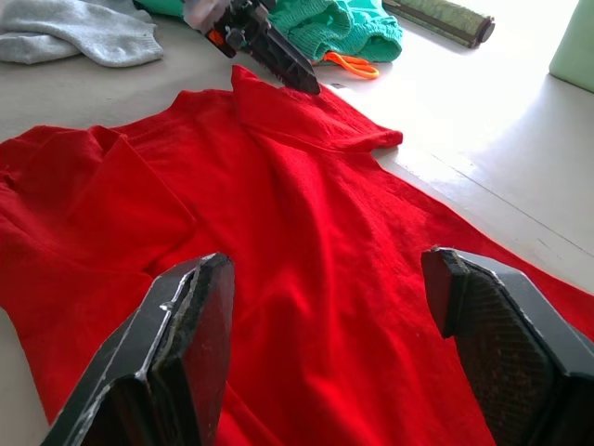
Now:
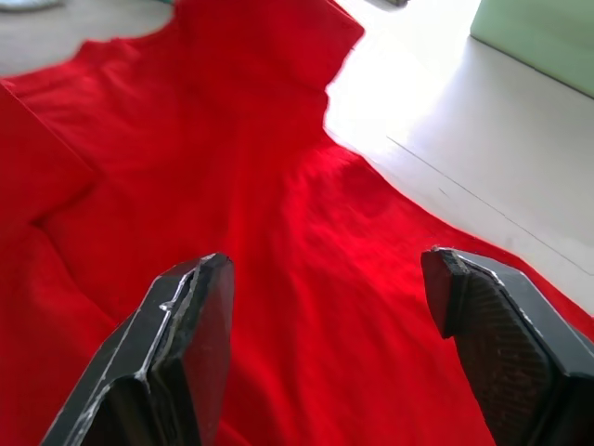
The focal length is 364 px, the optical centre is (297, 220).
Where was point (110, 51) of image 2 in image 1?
[204, 102]
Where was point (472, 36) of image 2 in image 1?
[552, 75]
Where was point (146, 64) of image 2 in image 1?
[236, 113]
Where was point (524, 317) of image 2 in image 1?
on the gripper
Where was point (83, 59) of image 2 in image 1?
[180, 109]
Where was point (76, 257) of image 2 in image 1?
hidden
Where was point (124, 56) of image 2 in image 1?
[216, 106]
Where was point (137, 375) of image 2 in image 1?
on the gripper
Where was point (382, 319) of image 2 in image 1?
hidden
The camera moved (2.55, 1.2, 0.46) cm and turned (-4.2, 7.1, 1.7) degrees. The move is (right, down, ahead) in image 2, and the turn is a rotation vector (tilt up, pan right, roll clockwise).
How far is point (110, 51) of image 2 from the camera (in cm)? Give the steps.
Match in image 1: (204, 102)
Lens distortion: small
Corrected for the turn = (204, 102) rotated by (4.2, -7.1, -1.7) degrees = (147, 70)
Disparity in x = 147 - 110 = 37 px
Pixels from centre = 147 - 297 = -150 px
Depth = (focal length * move right - pixels from centre * move ahead) / disparity = (364 * 2.55 - (-150) * 0.46) / 37 = (928.2 - (-69)) / 37 = 997.2 / 37 = 27.0 cm
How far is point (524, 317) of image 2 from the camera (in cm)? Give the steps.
Match in image 1: it moves with the camera, so can't triangulate
Depth ≈ 6.2 cm
